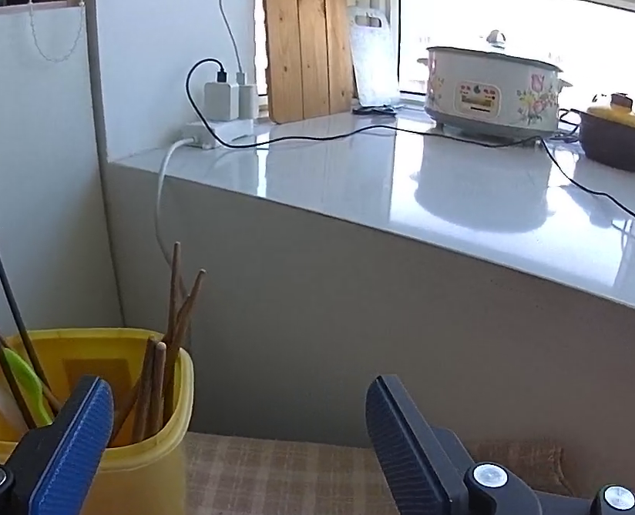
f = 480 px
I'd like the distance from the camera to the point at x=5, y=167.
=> 42.7 cm.
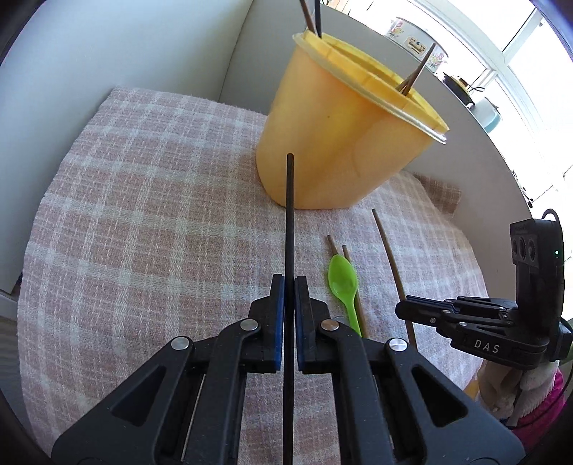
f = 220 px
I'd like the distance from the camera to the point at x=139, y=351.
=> 10.1 cm.
